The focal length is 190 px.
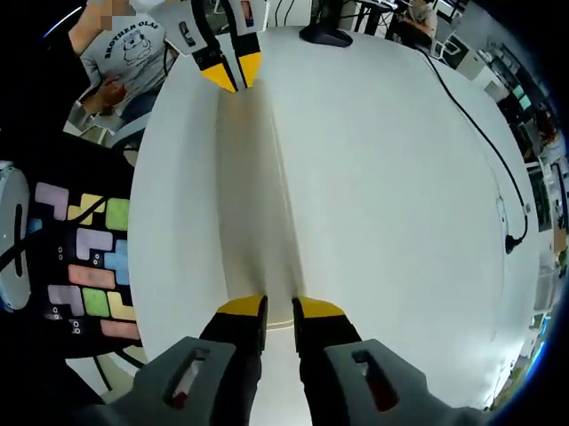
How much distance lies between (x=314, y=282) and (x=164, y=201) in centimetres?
16.0

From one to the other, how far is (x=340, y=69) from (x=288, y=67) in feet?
0.25

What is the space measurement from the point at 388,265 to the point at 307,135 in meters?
0.15

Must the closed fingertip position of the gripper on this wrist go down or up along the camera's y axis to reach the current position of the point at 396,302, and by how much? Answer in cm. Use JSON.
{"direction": "down", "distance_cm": 2.9}

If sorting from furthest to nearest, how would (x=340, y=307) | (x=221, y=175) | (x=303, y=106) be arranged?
(x=303, y=106) → (x=221, y=175) → (x=340, y=307)

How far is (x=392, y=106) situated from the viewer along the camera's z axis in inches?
7.50

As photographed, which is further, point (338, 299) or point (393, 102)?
point (393, 102)

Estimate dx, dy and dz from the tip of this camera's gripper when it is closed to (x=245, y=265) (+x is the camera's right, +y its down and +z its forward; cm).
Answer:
(-3.8, -1.6, 0.4)

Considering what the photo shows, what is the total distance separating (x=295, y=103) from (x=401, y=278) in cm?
21.4

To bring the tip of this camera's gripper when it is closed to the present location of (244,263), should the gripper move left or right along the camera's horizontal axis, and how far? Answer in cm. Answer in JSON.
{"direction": "left", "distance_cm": 3.9}

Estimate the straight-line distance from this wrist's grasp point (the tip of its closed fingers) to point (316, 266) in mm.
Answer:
28

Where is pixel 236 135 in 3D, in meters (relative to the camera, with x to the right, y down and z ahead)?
(-0.044, -0.075, 0.167)

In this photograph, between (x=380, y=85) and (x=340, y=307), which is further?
(x=380, y=85)

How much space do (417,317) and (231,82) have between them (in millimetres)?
303

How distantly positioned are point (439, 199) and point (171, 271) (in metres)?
0.29

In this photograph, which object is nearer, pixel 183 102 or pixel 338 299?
pixel 338 299

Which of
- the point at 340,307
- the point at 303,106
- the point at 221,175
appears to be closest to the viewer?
the point at 340,307

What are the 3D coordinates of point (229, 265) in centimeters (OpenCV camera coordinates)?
(-4.2, 4.2, 14.1)

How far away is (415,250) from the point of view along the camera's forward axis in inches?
5.85

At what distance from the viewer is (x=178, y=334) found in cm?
13.2

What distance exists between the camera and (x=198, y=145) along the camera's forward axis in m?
0.17

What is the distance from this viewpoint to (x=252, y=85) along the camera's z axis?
0.591 ft

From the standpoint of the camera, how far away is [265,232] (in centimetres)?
13.6

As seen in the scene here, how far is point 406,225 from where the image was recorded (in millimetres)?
154

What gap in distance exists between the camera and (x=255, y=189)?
148 millimetres

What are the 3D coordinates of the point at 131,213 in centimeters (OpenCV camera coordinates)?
(-16.8, 0.1, 16.0)

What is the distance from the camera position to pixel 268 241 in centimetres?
13.4
